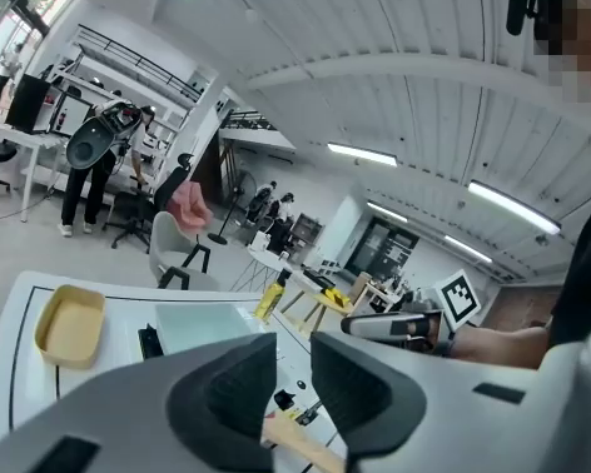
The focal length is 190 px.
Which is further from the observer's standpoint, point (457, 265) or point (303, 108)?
point (457, 265)

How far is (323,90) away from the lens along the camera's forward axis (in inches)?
89.87

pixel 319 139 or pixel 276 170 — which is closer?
pixel 319 139

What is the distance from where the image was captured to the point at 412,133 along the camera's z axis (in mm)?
2125

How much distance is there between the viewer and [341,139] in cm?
338.7

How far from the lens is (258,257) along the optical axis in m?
1.576

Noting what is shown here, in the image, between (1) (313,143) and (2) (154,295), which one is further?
(1) (313,143)

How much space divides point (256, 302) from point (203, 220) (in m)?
2.145

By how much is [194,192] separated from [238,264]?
128.0cm

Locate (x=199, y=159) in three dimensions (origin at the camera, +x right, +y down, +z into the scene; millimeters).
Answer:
(-2397, -1957, 4273)

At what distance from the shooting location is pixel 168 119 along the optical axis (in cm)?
547.2

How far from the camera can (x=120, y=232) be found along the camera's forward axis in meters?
1.709

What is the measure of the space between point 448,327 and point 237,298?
2.052 feet

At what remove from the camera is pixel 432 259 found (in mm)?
4339

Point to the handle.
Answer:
(302,451)

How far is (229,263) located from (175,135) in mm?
2116

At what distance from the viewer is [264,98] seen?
3.073 metres

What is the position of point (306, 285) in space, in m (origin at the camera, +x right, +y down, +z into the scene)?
(0.080, 0.369, 1.375)
